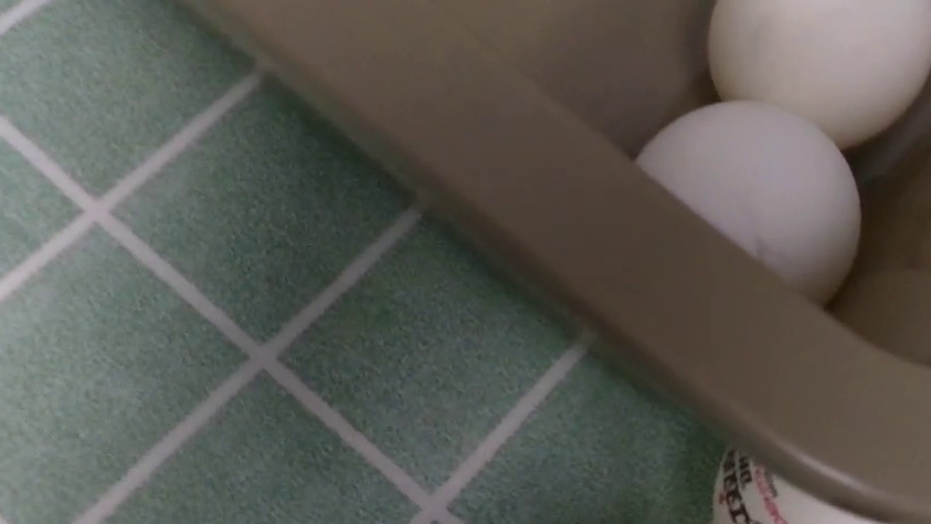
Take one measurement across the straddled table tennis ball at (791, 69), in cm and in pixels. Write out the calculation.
True span ≈ 3.8 cm
Opposite edges: (710, 69), (930, 69)
Apparent span = 930 - 710 = 220 px
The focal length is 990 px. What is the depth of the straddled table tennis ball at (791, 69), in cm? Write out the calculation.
Distance = focal length · true span / apparent span = 990 · 3.8 / 220 = 17.1 cm
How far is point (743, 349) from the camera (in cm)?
9.1
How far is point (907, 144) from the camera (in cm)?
20.1
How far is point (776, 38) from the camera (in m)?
0.17
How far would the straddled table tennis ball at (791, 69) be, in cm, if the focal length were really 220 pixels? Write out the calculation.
Distance = focal length · true span / apparent span = 220 · 3.8 / 220 = 3.8 cm
